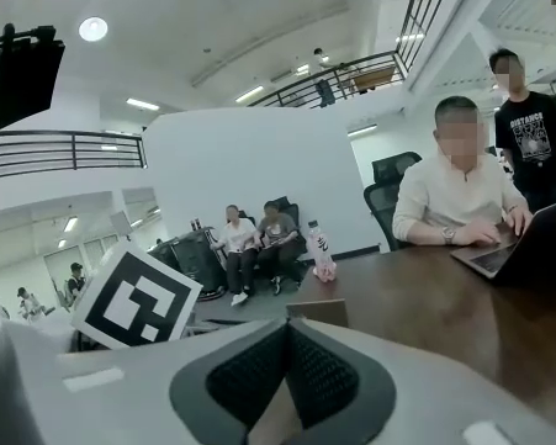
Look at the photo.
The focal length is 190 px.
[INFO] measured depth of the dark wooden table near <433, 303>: 12 in
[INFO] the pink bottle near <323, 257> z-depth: 23 in
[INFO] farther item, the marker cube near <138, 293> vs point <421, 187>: Point <421, 187>
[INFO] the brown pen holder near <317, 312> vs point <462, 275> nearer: The brown pen holder near <317, 312>
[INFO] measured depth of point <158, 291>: 4 in
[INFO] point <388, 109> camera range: 125 in
